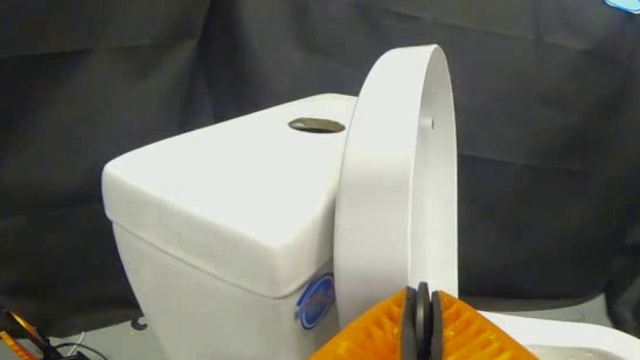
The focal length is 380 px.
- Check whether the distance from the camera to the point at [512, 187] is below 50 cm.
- no
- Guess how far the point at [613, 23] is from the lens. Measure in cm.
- I'd estimate 76.3 cm.
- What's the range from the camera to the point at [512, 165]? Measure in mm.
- 931 mm.
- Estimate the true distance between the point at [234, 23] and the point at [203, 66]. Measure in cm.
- Somewhere around 15.0 cm.
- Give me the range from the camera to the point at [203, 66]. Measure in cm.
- Its depth is about 95.7 cm.
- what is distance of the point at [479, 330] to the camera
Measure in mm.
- 107 mm.
